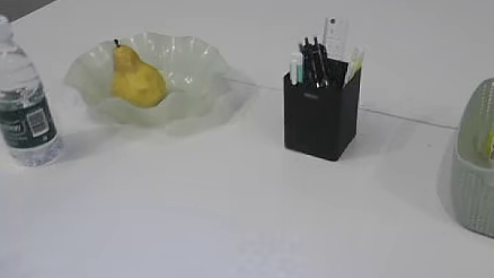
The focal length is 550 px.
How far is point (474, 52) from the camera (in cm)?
92.7
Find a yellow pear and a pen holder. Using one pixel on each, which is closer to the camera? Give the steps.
Yellow pear: pixel (138, 84), depth ≈ 75.1 cm
Pen holder: pixel (320, 115), depth ≈ 66.2 cm
Compare the depths: 66.2 < 75.1
Closer: pen holder
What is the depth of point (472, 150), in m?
0.669
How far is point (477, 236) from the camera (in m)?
0.593
